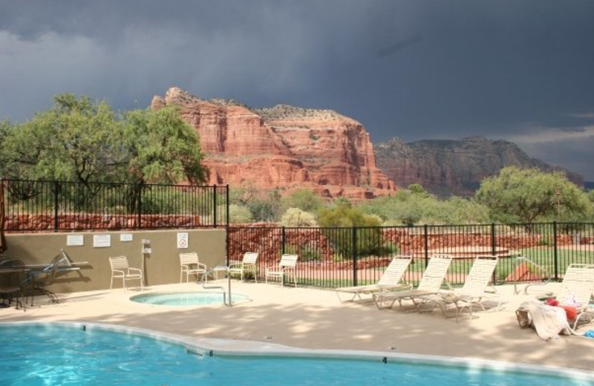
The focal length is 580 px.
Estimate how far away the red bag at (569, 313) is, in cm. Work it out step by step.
Edge pixels: (559, 305), (575, 318)
Real size ≈ 33.5 cm
Size in pixels = sqrt((575 - 559)^2 + (318 - 305)^2) = 21 px
Depth = focal length * real size / size in pixels = 580 * 33.5 / 21 = 925.2 cm
